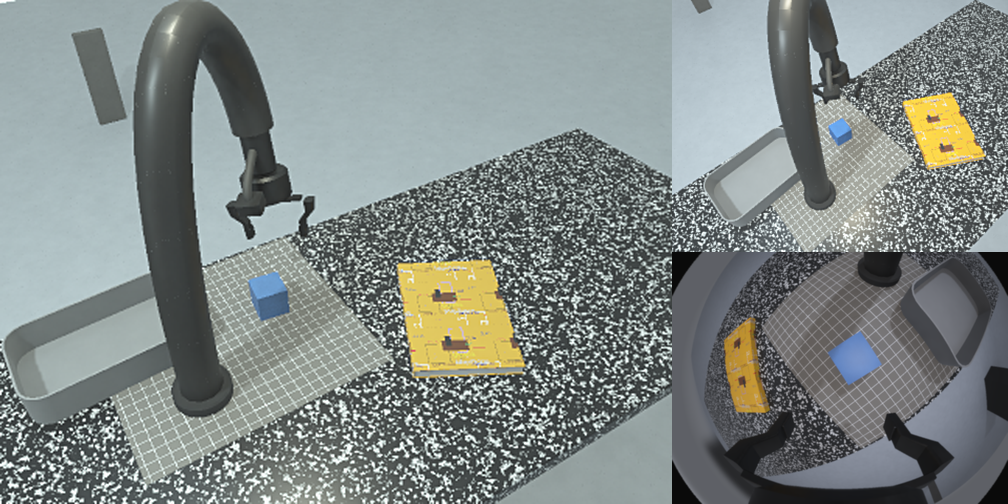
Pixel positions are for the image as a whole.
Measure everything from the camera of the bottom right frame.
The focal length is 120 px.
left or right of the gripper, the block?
right
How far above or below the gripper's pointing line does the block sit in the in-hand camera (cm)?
4.4 cm up
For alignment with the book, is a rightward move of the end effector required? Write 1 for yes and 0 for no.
0
